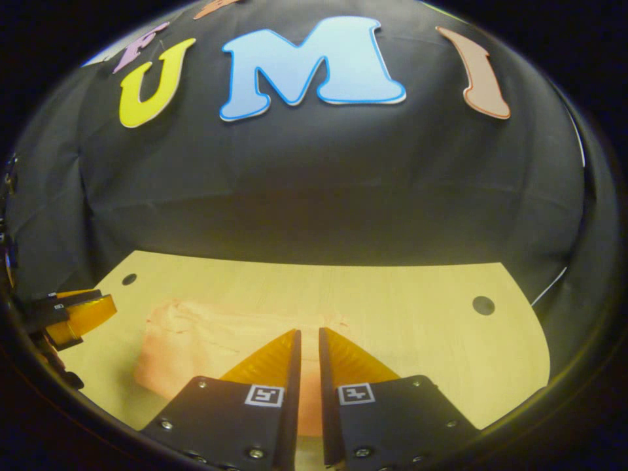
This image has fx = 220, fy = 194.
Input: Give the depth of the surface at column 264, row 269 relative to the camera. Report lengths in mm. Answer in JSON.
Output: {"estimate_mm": 443}
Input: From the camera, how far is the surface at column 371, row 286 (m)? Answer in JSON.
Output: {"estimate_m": 0.379}
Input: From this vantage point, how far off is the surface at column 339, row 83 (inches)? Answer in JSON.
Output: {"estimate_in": 10.5}
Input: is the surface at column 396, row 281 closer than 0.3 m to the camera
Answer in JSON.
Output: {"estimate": false}
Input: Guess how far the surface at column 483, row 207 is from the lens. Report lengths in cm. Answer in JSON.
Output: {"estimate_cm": 32.7}
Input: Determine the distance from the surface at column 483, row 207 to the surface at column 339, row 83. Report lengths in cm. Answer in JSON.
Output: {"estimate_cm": 38.7}
